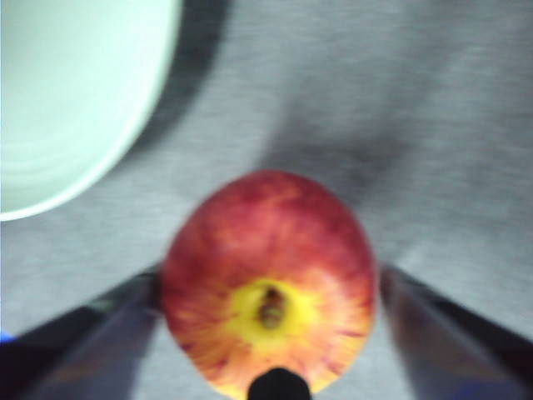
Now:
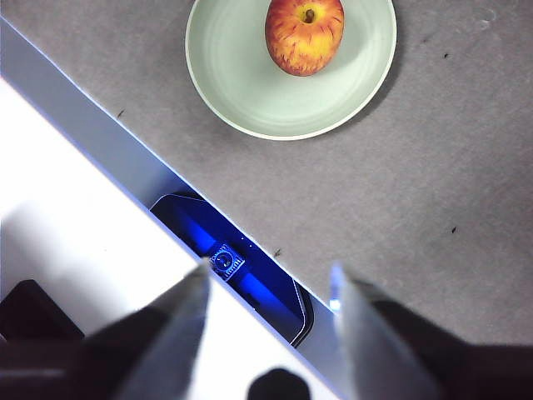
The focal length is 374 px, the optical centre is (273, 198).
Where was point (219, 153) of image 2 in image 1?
out of view
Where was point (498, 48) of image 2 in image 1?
out of view
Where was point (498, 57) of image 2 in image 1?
out of view
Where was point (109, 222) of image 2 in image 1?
out of view
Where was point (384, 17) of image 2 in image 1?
out of view
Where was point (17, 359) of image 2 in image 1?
on the gripper
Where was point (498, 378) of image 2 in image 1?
on the gripper
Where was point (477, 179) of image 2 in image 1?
[472, 186]
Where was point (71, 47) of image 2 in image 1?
out of view
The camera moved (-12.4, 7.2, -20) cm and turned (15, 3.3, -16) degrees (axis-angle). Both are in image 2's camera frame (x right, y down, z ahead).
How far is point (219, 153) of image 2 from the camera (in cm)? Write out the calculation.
Match in image 1: out of view, so can't triangulate
Depth ~ 38.1 cm
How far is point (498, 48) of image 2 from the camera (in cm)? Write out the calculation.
Match in image 1: out of view, so can't triangulate
Depth ~ 35.5 cm
